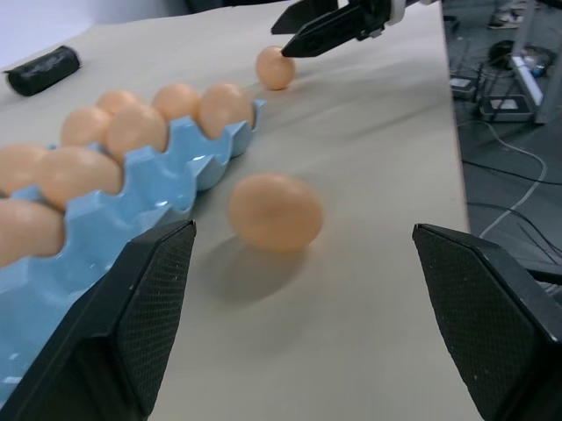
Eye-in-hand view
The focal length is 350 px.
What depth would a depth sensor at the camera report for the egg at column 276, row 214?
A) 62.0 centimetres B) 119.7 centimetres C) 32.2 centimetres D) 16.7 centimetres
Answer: D
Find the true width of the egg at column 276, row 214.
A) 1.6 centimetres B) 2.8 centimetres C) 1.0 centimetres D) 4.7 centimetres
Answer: D
